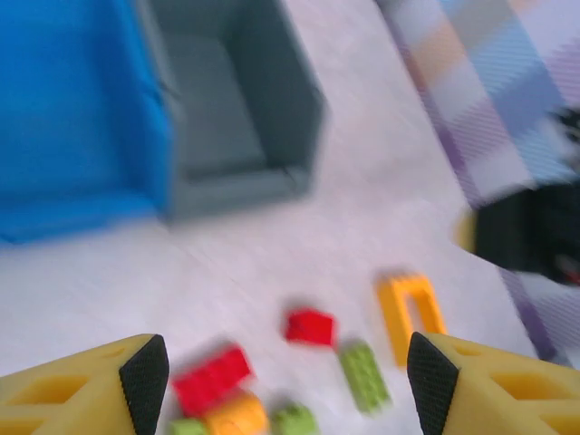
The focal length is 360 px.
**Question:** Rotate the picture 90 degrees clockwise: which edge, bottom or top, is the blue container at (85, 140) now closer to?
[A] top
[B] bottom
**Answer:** A

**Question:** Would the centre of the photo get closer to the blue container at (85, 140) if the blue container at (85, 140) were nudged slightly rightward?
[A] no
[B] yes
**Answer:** B

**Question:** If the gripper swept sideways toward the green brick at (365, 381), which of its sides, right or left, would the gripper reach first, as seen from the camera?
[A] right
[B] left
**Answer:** B

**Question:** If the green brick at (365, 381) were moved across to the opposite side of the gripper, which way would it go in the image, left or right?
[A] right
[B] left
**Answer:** B

